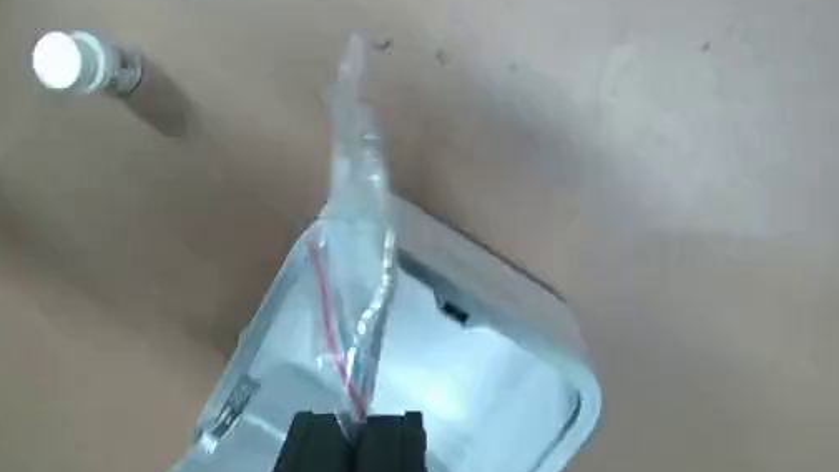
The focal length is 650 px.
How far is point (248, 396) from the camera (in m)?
0.317
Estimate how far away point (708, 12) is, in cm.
33.2
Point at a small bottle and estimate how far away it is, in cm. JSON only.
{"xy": [73, 62], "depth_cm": 34.4}
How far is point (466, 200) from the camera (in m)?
0.375
